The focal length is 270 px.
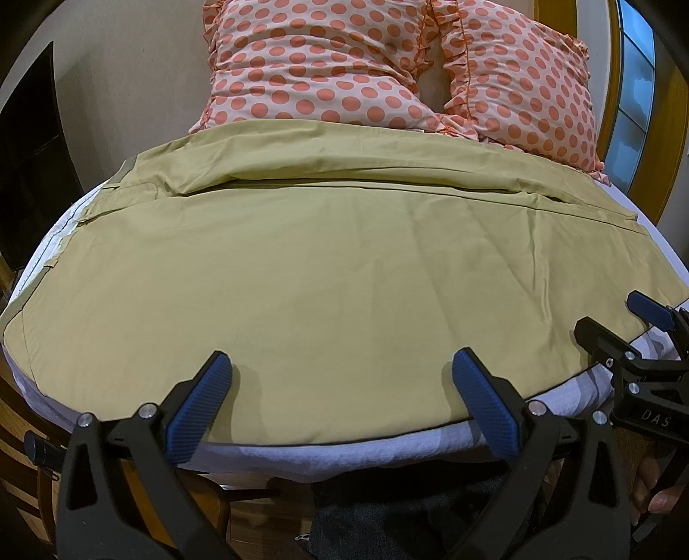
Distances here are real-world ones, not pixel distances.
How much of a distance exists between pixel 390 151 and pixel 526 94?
328 millimetres

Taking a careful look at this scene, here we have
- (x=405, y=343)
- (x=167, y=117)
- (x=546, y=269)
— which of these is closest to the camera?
(x=405, y=343)

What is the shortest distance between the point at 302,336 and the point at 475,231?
0.477 ft

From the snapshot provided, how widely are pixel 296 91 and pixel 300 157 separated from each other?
215 mm

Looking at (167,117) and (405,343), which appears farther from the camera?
(167,117)

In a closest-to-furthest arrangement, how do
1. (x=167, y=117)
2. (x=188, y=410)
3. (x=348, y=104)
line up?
1. (x=188, y=410)
2. (x=348, y=104)
3. (x=167, y=117)

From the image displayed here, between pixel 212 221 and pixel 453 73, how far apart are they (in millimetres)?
539

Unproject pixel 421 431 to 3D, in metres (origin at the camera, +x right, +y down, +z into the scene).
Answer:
(0.031, 0.061, 0.092)

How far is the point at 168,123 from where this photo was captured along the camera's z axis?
474 millimetres

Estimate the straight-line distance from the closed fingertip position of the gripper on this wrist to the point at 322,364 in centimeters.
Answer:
2.1

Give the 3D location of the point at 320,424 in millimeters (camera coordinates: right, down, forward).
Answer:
(-9, 56, 93)

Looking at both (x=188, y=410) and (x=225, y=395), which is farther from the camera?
(x=225, y=395)

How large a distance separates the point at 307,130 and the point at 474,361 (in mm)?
359

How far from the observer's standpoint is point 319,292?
0.14 m

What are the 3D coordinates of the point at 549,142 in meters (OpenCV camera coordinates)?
(0.390, -0.266, 0.335)

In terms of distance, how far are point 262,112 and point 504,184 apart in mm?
349

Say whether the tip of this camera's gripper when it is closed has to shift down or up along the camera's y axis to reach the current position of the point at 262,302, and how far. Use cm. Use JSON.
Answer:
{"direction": "up", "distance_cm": 2.4}

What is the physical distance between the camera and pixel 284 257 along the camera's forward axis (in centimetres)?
15.9

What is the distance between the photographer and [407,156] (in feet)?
0.91

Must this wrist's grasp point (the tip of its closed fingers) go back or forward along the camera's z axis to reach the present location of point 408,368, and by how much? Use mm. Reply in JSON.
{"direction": "back", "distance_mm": 21}

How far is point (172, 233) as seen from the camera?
0.18 m

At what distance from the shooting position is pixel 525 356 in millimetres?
108

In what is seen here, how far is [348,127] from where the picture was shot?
1.129ft

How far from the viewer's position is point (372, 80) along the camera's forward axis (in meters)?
0.35

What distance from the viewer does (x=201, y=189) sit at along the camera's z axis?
0.739ft

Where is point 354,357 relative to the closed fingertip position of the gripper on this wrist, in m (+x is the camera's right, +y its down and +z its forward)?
(0.005, -0.001, -0.016)
